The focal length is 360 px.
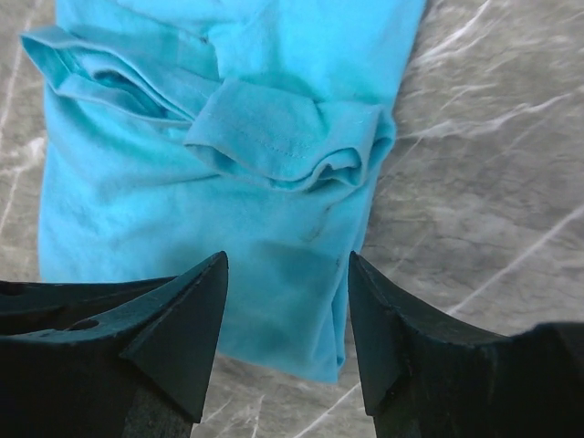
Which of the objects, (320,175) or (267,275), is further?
(267,275)

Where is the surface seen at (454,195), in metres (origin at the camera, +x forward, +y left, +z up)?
(0.181, -0.079, 0.011)

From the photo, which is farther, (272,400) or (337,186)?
(272,400)

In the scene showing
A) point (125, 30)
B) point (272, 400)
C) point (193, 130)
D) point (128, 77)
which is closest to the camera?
point (193, 130)

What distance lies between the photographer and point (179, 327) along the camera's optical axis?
90 millimetres

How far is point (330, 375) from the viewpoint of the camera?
20.5cm

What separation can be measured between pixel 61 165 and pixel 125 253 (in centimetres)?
6.2

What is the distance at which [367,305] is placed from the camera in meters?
0.102

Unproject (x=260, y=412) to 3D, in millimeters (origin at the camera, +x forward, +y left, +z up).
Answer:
(250, 27, -137)

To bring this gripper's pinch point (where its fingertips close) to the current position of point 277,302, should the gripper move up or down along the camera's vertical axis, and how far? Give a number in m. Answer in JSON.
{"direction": "down", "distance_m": 0.027}

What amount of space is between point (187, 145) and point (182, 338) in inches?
2.92

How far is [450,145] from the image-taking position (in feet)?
0.573

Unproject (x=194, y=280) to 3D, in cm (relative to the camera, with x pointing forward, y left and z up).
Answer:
(11.0, 3.2, -1.9)

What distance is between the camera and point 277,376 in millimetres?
237

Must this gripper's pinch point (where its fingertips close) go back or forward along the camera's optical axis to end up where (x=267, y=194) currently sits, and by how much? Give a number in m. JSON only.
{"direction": "forward", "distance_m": 0.031}

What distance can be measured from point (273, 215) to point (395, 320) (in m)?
0.110

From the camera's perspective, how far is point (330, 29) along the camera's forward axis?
152 mm

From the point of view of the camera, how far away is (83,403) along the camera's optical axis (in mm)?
56

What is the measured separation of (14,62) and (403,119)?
230mm

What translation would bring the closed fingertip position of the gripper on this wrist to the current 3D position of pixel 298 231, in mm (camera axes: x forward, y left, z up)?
(28, -5, 12)

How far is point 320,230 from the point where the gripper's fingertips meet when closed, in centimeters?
3.2

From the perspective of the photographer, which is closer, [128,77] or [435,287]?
[128,77]

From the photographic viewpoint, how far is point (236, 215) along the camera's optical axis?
0.619 ft

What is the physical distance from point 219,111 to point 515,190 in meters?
0.144

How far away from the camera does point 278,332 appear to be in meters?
0.197

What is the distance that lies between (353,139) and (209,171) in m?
0.086

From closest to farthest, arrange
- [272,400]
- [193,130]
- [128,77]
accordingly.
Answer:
[193,130] → [128,77] → [272,400]
